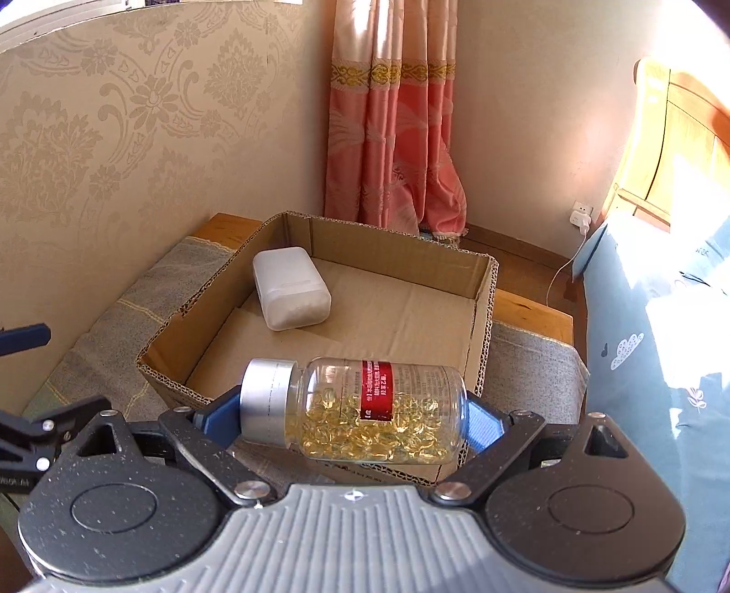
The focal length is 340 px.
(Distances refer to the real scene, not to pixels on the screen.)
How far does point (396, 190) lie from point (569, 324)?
0.734 m

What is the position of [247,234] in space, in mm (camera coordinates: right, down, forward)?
(-154, -114, 473)

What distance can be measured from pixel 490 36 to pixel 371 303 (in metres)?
1.143

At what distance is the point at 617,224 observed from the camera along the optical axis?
848mm

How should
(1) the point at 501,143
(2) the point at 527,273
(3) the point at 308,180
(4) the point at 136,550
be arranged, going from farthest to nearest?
(2) the point at 527,273 → (1) the point at 501,143 → (3) the point at 308,180 → (4) the point at 136,550

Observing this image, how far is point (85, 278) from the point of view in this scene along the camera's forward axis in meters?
0.323

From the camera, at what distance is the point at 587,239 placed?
109.7cm

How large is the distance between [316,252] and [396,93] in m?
0.539

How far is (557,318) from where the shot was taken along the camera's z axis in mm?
378

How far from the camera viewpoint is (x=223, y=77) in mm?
411

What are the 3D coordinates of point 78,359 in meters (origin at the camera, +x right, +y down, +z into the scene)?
(-0.323, 0.054, 0.302)

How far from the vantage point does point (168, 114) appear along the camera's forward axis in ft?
1.155

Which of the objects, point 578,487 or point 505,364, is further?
point 505,364

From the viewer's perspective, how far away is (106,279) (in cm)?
35.9

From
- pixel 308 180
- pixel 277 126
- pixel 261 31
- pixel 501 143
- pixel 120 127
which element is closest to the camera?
pixel 120 127

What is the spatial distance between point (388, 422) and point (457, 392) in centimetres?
2.7

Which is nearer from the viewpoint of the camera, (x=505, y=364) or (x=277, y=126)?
(x=505, y=364)

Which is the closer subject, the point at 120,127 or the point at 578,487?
the point at 578,487

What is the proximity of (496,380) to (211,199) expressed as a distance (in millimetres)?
498

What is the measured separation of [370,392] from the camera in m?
0.114

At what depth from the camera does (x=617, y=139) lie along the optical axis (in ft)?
2.782

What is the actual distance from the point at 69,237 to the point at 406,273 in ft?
1.320

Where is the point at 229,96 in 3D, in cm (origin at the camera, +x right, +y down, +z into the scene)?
(-19.9, -34.9, 44.2)
